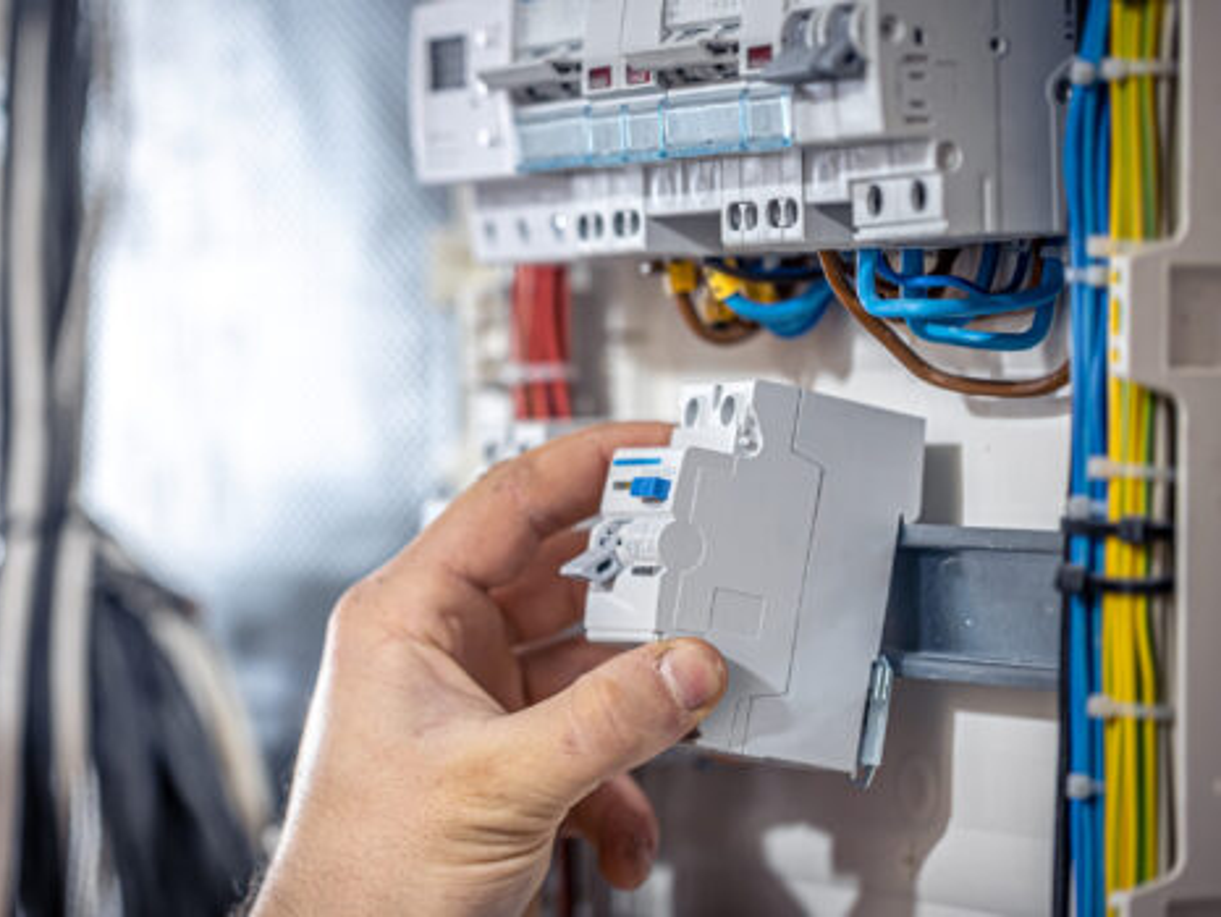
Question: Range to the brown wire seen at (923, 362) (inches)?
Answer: about 26.5 in

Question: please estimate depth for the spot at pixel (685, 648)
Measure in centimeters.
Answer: about 61.4 cm

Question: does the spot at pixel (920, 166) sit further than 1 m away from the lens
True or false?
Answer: false

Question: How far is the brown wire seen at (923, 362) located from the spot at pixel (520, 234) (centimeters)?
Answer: about 11.6 cm

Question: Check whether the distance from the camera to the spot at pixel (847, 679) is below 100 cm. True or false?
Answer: true

